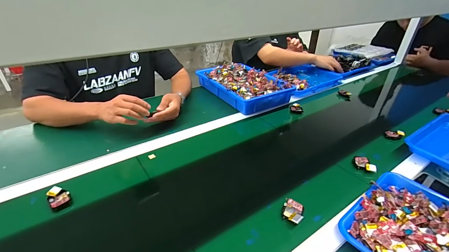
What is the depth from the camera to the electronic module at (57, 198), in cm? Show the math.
Edges: (54, 186), (63, 208)
True span across the view: about 5.1 cm
Span in pixels = sqrt((63 - 54)^2 + (208 - 186)^2) = 24 px
Focal length: about 230 px
Depth = focal length * true span / span in pixels = 230 * 5.1 / 24 = 48.9 cm
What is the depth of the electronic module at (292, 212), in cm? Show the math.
Edges: (292, 199), (293, 223)
True span across the view: about 4.7 cm
Span in pixels = sqrt((293 - 292)^2 + (223 - 199)^2) = 24 px
Depth = focal length * true span / span in pixels = 230 * 4.7 / 24 = 45.0 cm
